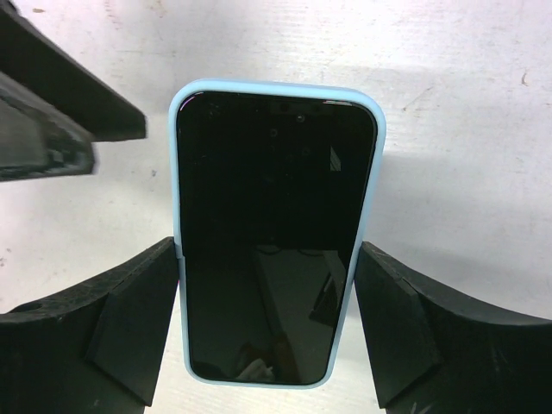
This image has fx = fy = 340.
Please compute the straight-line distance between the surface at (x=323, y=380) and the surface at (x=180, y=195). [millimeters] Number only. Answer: 113
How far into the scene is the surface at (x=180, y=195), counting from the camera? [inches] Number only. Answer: 5.0
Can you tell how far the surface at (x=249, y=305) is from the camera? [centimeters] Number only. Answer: 14.8
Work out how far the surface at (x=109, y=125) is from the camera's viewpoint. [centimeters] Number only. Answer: 16.2
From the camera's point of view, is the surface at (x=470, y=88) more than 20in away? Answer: no
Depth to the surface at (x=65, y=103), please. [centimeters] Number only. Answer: 15.6
